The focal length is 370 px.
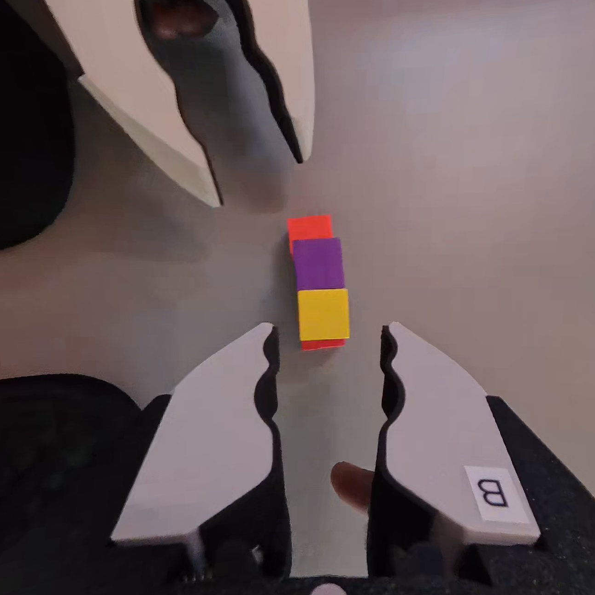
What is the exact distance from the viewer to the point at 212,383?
0.097m

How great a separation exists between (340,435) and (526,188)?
162mm

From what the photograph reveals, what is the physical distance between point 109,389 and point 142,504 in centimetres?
13.5

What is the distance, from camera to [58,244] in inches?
7.84

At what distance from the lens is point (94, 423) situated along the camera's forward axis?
17.0 centimetres

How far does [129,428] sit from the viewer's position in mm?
83

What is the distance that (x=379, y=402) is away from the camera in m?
0.183

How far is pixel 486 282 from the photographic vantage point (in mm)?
190

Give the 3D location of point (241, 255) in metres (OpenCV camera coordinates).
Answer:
(-0.027, -0.018, 0.196)

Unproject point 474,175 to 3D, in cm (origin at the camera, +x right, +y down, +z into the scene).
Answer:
(9.3, -6.1, 19.7)

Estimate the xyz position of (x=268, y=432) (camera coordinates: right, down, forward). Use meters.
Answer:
(-0.006, 0.031, 0.079)

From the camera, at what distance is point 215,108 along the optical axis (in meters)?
0.205

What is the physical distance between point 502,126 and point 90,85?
0.606ft

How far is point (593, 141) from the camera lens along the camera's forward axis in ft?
0.646

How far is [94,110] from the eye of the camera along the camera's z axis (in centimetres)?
20.7
